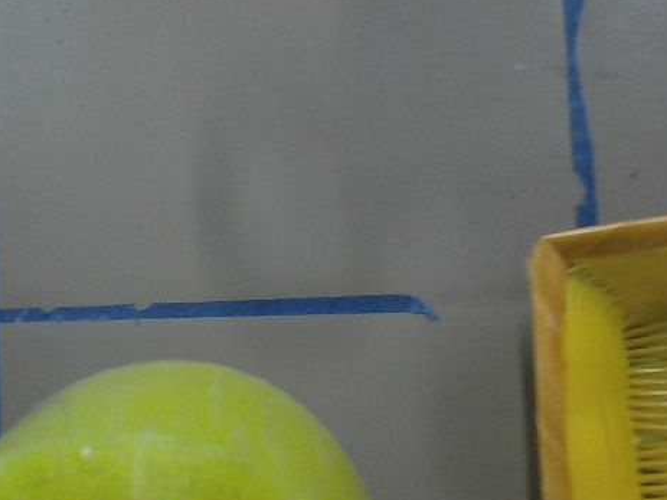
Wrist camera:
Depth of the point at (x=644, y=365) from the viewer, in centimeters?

The point at (x=644, y=365) sits about 31.2 cm away.

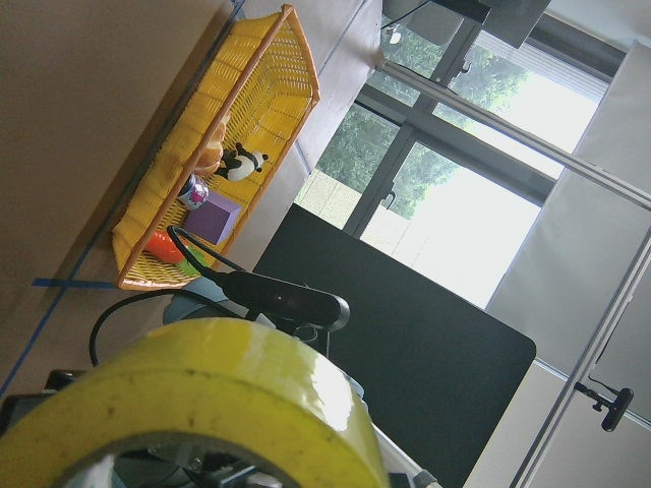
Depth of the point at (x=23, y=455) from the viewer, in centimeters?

The point at (x=23, y=455) sits about 13.9 cm away.

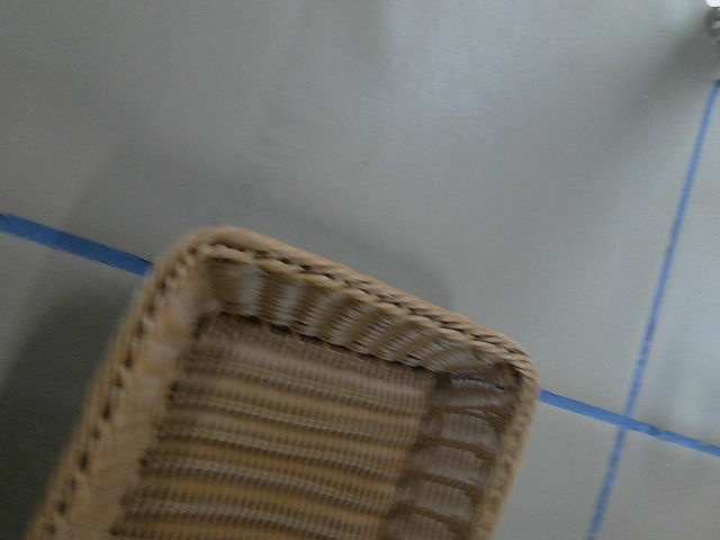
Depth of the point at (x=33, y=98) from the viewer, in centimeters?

The point at (x=33, y=98) sits about 26.1 cm away.

